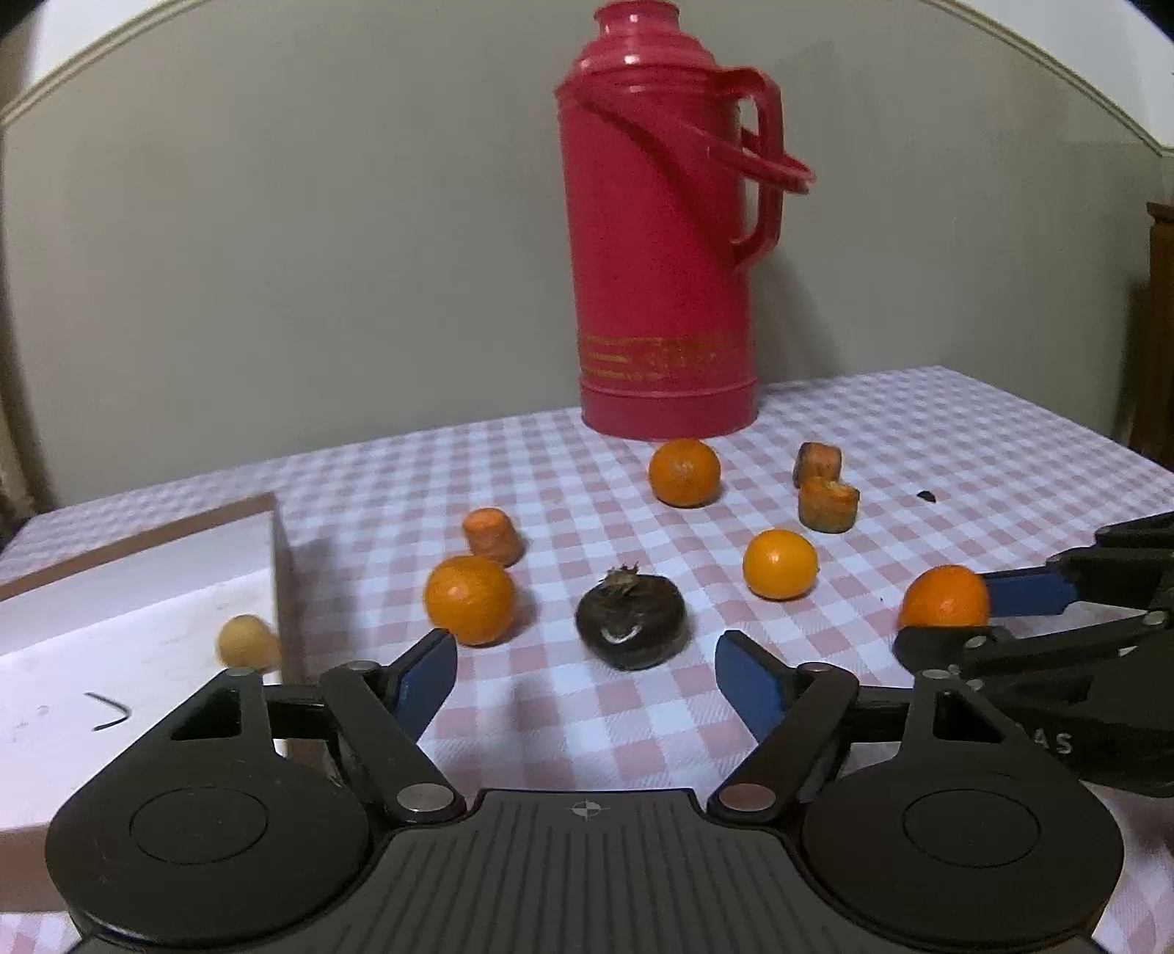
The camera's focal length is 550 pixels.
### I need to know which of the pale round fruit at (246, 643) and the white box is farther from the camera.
white box

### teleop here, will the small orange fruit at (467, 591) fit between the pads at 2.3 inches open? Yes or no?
yes

